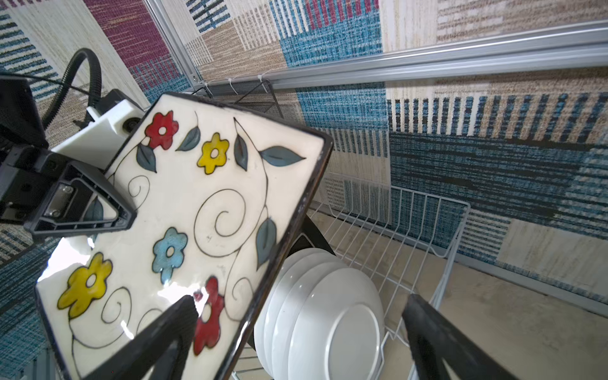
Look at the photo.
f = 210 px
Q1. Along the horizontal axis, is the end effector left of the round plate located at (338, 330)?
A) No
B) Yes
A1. B

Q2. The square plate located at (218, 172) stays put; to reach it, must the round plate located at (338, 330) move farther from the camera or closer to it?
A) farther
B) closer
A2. B

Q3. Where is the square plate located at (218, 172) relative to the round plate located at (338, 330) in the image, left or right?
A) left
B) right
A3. A

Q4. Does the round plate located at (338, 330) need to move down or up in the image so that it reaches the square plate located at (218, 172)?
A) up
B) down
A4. A

